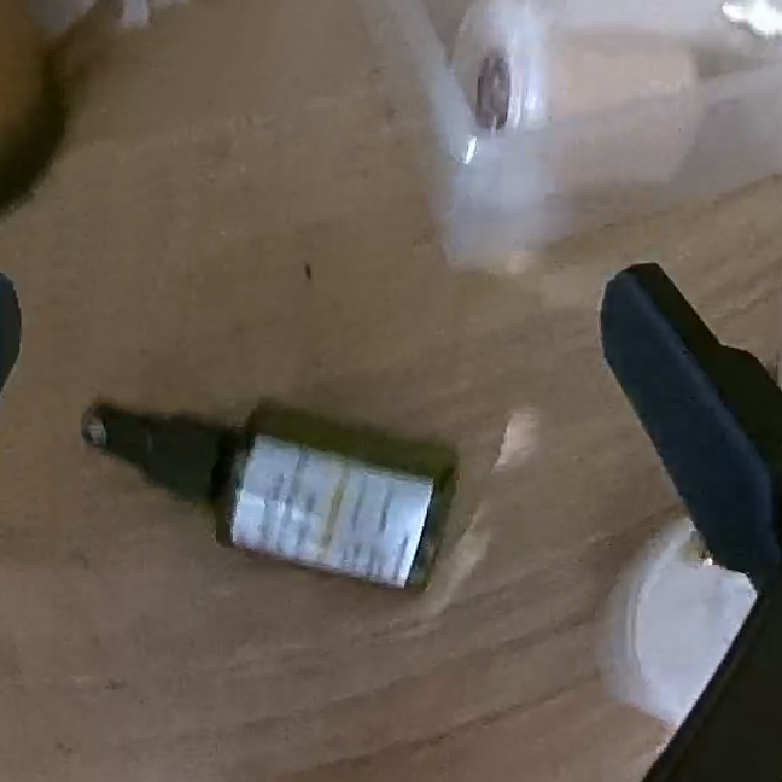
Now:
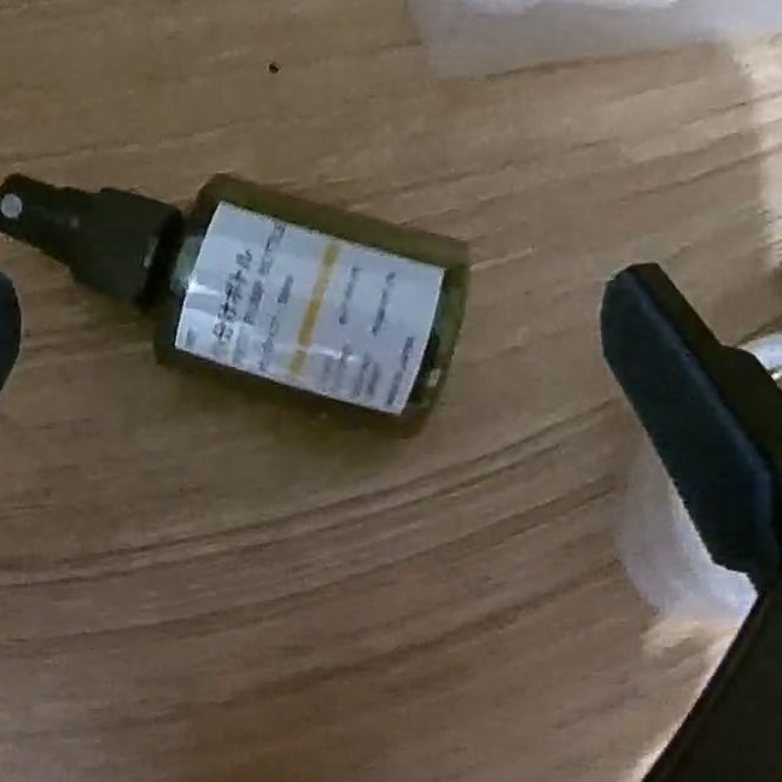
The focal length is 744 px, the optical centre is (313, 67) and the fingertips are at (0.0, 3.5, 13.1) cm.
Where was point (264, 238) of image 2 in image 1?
[294, 463]
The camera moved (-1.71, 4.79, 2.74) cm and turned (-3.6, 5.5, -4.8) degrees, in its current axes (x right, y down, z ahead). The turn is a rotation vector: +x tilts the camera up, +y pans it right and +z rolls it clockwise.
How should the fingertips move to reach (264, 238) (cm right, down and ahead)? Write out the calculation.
In image 1: (294, 463)
Lens distortion: too large to triangulate
Depth ~ 12.5 cm
Right of the camera = (x - centre x) * depth / focal length = (264 - 313) * 12.5 / 744 = -0.8 cm
Down from the camera = (y - centre y) * depth / focal length = (238 - 67) * 12.5 / 744 = 2.9 cm
Offset = (right, down, depth) - fingertips = (-0.8, 2.9, 12.5) - (0.0, 3.5, 13.1) = (-0.8, -0.6, -0.6) cm
Would closing now pinch that exact spot? yes
